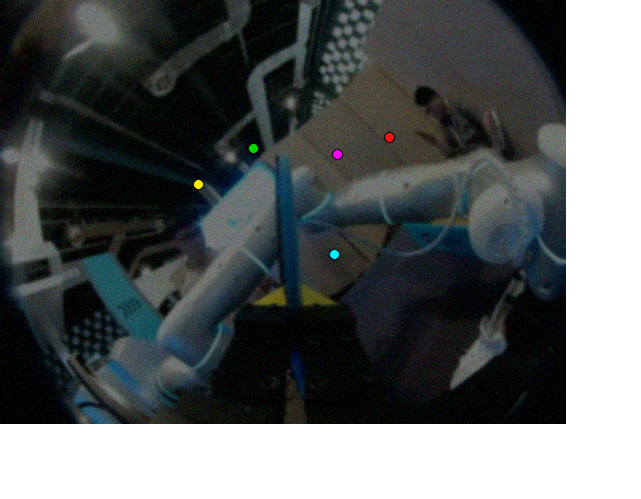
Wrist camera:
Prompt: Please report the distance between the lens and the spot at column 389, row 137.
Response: 2.20 metres

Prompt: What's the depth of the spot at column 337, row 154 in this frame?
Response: 2.21 metres

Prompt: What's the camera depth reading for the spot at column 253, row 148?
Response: 6.39 metres

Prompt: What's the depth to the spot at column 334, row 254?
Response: 2.00 metres

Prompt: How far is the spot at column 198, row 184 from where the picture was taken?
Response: 5.68 metres

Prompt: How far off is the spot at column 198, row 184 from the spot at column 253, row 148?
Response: 2.35 metres

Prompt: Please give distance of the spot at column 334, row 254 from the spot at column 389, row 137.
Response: 1.78 metres

